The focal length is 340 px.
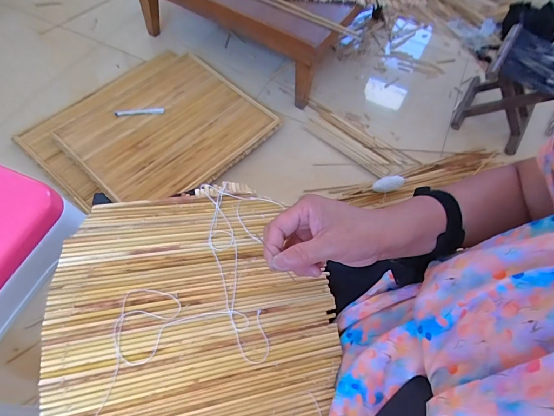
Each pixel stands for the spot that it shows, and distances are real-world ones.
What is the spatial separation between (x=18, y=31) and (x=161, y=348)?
129.2cm

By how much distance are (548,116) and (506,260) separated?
1086mm

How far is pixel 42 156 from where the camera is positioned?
2.827ft

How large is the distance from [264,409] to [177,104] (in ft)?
2.727

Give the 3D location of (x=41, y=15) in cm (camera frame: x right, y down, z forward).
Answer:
(-79.0, -64.5, 113.0)

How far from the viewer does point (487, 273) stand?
0.882 ft

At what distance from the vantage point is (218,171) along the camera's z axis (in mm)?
860

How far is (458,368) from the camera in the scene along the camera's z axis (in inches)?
10.16

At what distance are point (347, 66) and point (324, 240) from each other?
1015mm

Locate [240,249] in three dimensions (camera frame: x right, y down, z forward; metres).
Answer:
(-0.041, 0.046, 0.382)

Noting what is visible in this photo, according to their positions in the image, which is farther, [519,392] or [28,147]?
[28,147]

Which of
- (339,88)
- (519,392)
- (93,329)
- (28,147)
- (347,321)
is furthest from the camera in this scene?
(339,88)

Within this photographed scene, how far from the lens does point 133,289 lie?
0.342m

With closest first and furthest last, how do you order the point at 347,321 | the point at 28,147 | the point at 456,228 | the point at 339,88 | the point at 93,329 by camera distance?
the point at 93,329
the point at 456,228
the point at 347,321
the point at 28,147
the point at 339,88

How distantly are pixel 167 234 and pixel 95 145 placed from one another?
0.634 metres

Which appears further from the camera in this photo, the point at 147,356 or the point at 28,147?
the point at 28,147

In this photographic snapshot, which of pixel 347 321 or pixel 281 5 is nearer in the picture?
pixel 347 321

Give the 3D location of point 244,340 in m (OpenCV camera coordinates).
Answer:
(-0.033, 0.135, 0.348)

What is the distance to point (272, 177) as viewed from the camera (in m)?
0.899

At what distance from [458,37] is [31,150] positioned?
1484 millimetres

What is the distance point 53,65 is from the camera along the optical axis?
1.084 m

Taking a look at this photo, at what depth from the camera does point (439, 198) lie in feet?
1.143

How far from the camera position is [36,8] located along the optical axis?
44.70 inches
